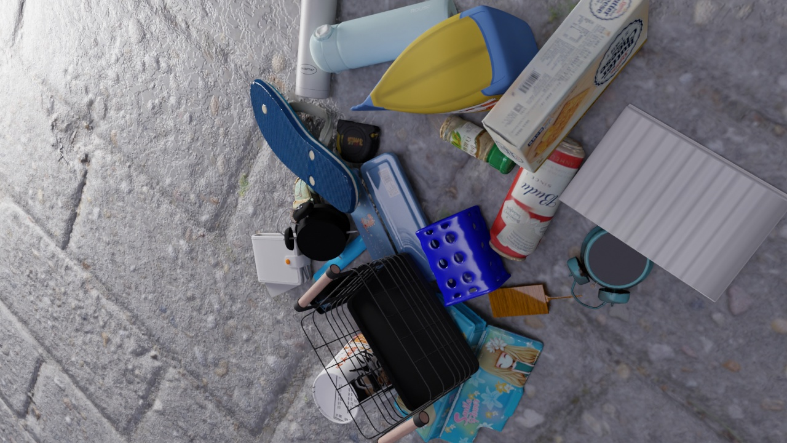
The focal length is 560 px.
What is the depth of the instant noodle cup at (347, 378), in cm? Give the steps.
Endpoints: (319, 409), (376, 357)
Real size ≈ 12.6 cm
Size in pixels = √((376 − 319)² + (409 − 357)²) = 77 px
Distance = focal length × real size / size in pixels = 560 × 12.6 / 77 = 91.6 cm
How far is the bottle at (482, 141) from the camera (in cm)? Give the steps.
Endpoints: (442, 123), (515, 164)
Real size ≈ 11.5 cm
Size in pixels = √((515 − 442)² + (164 − 123)²) = 84 px
Distance = focal length × real size / size in pixels = 560 × 11.5 / 84 = 76.7 cm
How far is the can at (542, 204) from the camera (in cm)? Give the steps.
Endpoints: (567, 137), (504, 256)
Real size ≈ 17.7 cm
Size in pixels = √((567 − 504)² + (256 − 137)²) = 135 px
Distance = focal length × real size / size in pixels = 560 × 17.7 / 135 = 73.4 cm
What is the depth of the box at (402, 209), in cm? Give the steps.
Endpoints: (375, 156), (434, 280)
Real size ≈ 21.0 cm
Size in pixels = √((434 − 375)² + (280 − 156)²) = 137 px
Distance = focal length × real size / size in pixels = 560 × 21.0 / 137 = 85.8 cm
